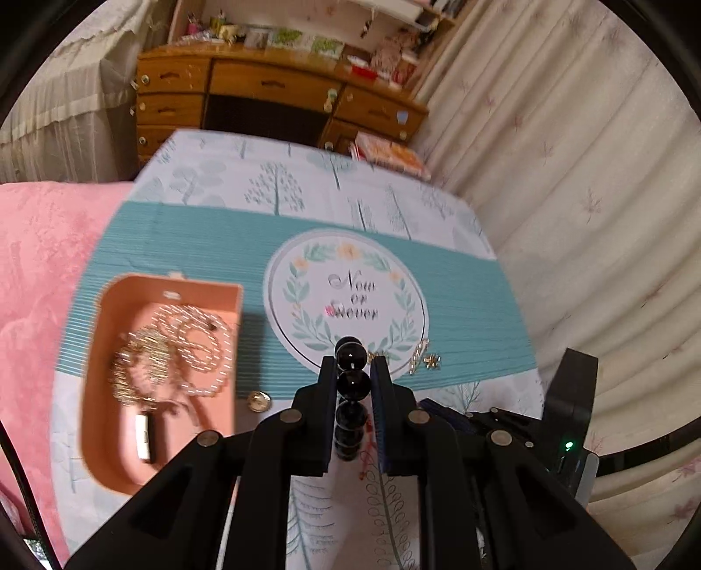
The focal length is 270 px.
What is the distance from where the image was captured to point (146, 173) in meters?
0.282

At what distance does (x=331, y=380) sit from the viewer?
0.100 metres

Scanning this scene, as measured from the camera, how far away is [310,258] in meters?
0.314

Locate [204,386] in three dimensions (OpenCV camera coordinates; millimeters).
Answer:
(-123, 75, 197)

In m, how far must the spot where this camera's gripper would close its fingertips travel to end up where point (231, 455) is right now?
0.076

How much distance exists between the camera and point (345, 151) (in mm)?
980

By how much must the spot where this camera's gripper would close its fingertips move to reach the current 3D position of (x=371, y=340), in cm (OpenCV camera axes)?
(2.5, 1.2, 15.7)

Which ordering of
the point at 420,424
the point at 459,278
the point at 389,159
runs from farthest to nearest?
1. the point at 389,159
2. the point at 459,278
3. the point at 420,424

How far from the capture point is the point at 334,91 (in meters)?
0.758

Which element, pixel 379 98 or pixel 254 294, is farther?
pixel 379 98

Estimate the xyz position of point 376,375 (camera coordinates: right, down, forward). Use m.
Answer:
(0.011, 0.031, 0.105)

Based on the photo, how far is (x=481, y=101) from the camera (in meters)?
0.649

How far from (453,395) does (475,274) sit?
234 mm

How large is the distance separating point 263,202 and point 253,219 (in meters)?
0.036

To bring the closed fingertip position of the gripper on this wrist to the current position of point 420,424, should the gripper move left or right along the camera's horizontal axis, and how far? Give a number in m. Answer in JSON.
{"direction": "right", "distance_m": 0.022}

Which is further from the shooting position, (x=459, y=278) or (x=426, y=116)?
(x=426, y=116)

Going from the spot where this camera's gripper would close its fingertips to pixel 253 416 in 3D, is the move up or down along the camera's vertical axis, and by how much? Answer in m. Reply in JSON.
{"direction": "down", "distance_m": 0.066}

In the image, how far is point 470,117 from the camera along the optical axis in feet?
2.308

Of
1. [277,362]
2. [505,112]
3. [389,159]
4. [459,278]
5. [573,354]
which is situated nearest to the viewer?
[573,354]

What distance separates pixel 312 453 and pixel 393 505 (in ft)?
0.681

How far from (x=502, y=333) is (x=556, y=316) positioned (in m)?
0.174

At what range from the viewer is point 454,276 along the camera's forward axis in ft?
1.334

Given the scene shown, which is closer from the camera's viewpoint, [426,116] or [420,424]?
[420,424]

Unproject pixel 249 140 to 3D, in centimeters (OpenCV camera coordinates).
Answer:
(-17.9, -28.1, 40.0)

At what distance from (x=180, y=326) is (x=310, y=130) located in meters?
0.972

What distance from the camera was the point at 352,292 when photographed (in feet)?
1.021

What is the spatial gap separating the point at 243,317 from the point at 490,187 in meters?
0.683
